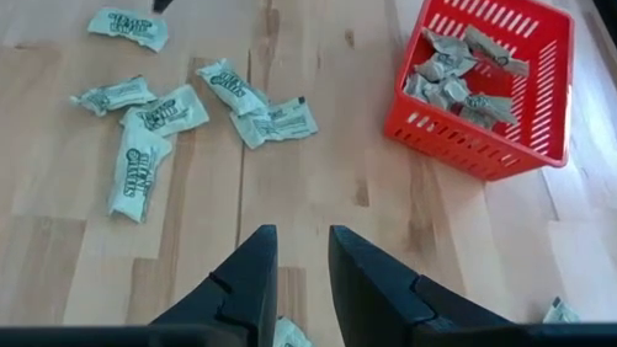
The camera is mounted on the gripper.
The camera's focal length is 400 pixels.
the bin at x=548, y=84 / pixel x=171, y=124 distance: 26.9 cm.
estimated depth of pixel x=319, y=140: 28.6 cm.
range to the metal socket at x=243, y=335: No metal socket in this image.
